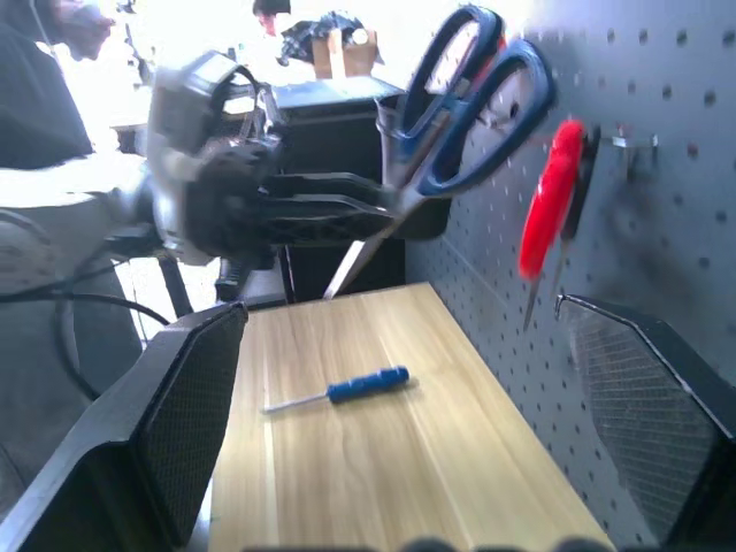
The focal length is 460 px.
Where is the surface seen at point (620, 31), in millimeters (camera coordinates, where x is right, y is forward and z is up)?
(141, 244, 133)

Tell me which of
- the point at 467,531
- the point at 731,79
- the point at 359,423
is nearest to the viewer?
the point at 731,79

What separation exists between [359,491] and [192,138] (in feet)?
0.979

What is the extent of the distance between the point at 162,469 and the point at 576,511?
14.40 inches

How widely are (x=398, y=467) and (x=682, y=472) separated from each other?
34.7 cm

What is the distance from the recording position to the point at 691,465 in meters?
0.064

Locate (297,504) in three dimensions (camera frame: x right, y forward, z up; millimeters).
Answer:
(-52, 365, -185)

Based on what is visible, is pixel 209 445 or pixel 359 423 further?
pixel 359 423

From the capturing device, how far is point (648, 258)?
245mm

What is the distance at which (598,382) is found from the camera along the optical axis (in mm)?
89

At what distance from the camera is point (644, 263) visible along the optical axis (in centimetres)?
24.8

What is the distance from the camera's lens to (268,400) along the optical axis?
1.555ft

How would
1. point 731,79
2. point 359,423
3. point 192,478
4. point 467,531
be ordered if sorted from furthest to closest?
point 359,423 > point 467,531 > point 731,79 > point 192,478

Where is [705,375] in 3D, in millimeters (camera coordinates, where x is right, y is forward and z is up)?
(52, 68, -15)

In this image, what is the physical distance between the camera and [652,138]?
23.3cm

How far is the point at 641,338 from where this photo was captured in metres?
0.076

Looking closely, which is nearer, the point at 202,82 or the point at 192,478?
the point at 192,478

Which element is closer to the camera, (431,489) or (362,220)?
(362,220)

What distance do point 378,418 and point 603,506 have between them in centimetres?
19.6

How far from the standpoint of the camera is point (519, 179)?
1.172ft

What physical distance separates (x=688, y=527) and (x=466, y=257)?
461 mm

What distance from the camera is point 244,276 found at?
271 mm

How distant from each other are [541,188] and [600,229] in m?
0.047
